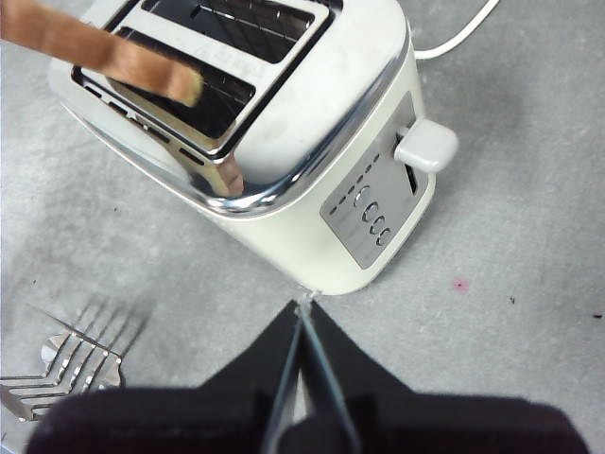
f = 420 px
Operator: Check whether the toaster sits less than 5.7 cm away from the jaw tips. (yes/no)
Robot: no
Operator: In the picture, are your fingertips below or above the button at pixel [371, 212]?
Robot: below
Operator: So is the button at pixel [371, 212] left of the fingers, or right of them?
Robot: right
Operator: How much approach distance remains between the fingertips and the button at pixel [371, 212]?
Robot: 13.2 cm
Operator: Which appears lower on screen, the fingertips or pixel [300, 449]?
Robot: pixel [300, 449]
